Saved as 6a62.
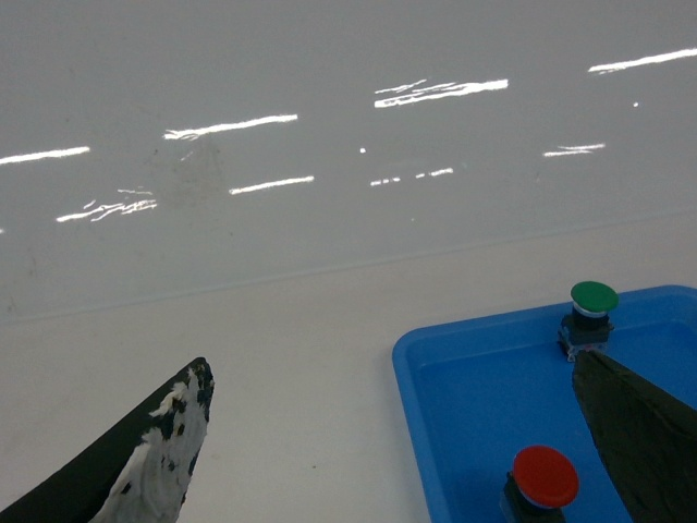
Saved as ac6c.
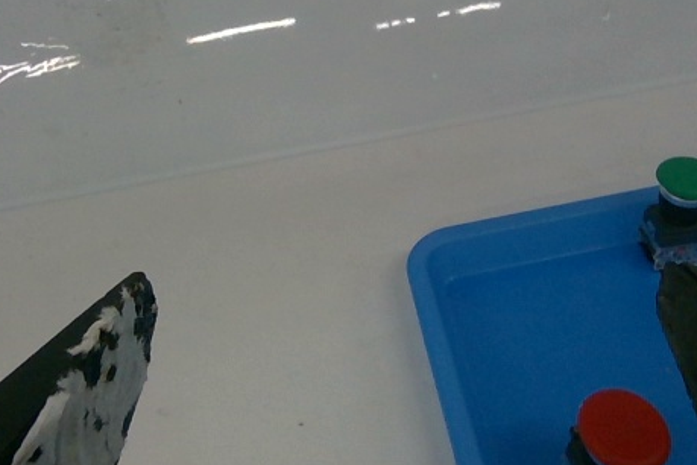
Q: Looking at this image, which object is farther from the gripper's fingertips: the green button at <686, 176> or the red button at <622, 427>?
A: green button
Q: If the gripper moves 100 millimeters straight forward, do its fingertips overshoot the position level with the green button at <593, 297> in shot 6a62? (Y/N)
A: N.
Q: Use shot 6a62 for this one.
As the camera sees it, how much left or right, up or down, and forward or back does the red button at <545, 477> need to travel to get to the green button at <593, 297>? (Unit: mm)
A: 94 right; 105 up; 121 forward
